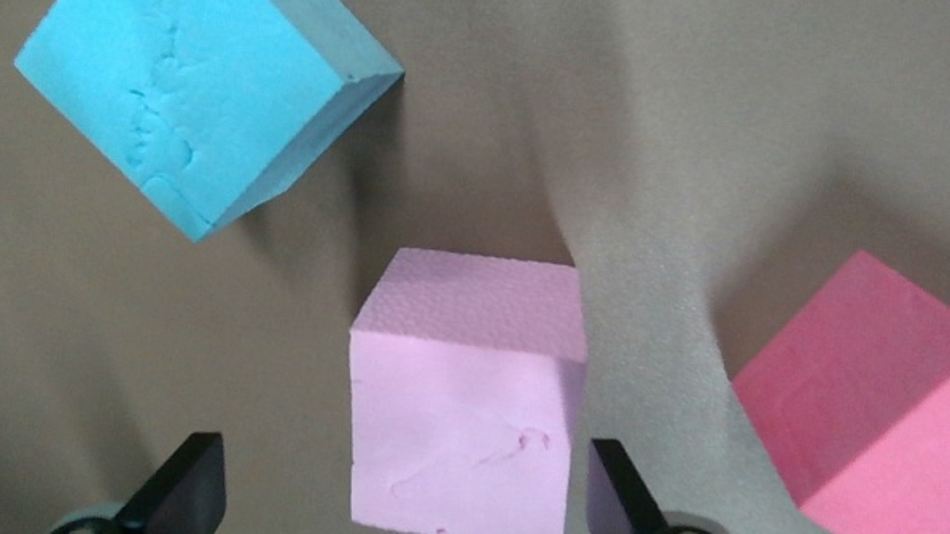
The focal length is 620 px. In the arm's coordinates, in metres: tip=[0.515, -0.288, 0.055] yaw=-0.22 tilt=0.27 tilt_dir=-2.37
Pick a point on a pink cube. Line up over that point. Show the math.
Pink cube: pixel (470, 406)
Going straight down, the gripper lands at: (408, 465)
Gap right in the image ~ 0.016 m
Gap up in the image ~ 0.020 m
Image right, in the arm's axes = (cos(yaw), sin(yaw)) = (cos(-0.22), sin(-0.22)) = (0.976, -0.218)
Image up, in the arm's axes = (-sin(yaw), cos(yaw)) = (0.218, 0.976)
Move = gap right * image right + gap up * image up = 0.016 * (0.976, -0.218) + 0.020 * (0.218, 0.976) = (0.020, 0.016) m
Target = tip + move = (0.515, -0.288) + (0.020, 0.016) = (0.535, -0.272) m
Distance to move = sqrt(0.020**2 + 0.016**2) = 0.026 m
Lined up before the move (within 0.02 m)? 0.026 >= 0.02, so no
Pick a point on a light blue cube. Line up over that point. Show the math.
Light blue cube: pixel (194, 48)
Going straight down, the gripper lands at: (408, 465)
Gap right in the image ~ -0.047 m
Gap up in the image ~ 0.108 m
Image right, in the arm's axes = (cos(yaw), sin(yaw)) = (cos(-0.22), sin(-0.22)) = (0.976, -0.218)
Image up, in the arm's axes = (-sin(yaw), cos(yaw)) = (0.218, 0.976)
Move = gap right * image right + gap up * image up = -0.047 * (0.976, -0.218) + 0.108 * (0.218, 0.976) = (-0.022, 0.116) m
Target = tip + move = (0.515, -0.288) + (-0.022, 0.116) = (0.493, -0.172) m
Distance to move = sqrt((-0.022)**2 + 0.116**2) = 0.118 m
Lined up before the move (within 0.02 m)? 0.118 >= 0.02, so no
